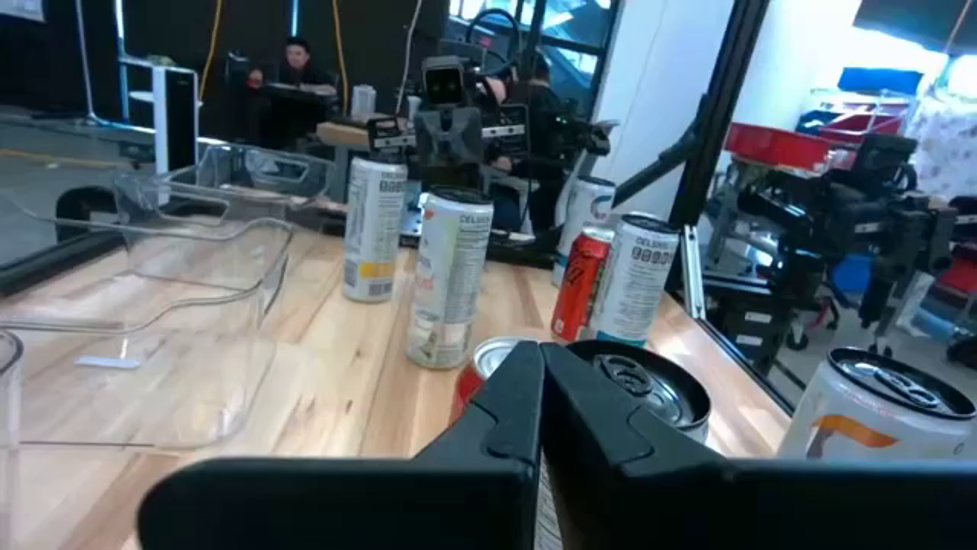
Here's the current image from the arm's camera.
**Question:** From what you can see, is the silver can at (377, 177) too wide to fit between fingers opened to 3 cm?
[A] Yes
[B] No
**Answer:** [A] Yes

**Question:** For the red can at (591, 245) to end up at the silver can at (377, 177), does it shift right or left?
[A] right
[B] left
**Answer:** [B] left

